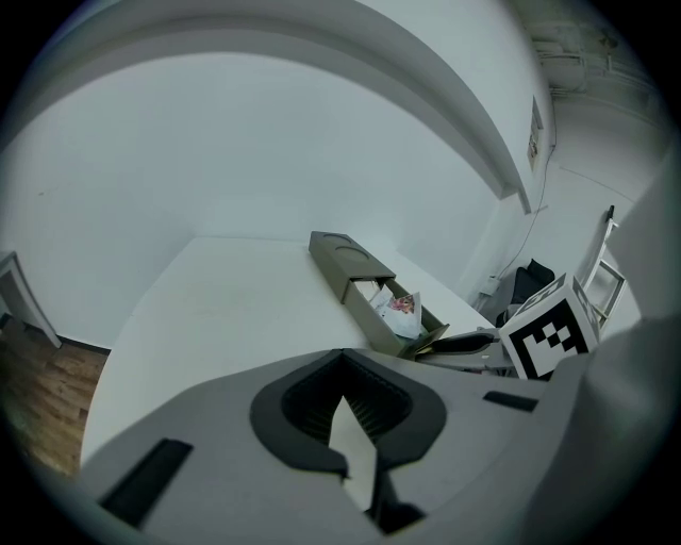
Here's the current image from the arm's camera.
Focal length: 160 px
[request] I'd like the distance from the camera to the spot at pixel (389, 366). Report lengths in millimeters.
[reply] Approx. 78 millimetres
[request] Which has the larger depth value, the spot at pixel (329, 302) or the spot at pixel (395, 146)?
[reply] The spot at pixel (395, 146)
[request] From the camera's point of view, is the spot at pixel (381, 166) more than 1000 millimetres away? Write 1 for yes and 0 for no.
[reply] 0
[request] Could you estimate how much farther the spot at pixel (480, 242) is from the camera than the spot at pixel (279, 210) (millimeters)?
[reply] Approx. 596 millimetres
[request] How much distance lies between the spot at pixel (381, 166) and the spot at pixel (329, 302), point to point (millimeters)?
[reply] Approx. 514 millimetres
